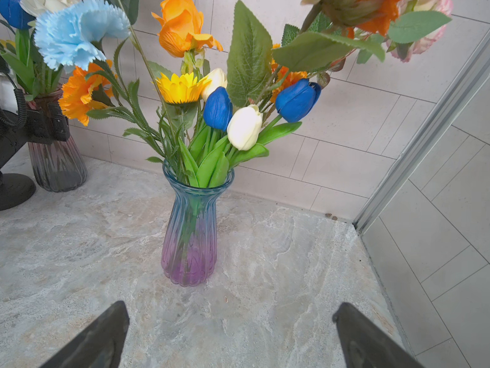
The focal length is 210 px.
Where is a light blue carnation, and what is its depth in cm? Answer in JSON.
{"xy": [91, 20], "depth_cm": 16.2}
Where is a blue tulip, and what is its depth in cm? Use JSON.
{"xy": [297, 98], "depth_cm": 20.5}
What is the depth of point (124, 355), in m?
0.30
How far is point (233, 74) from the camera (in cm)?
19.7
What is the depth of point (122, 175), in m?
0.60
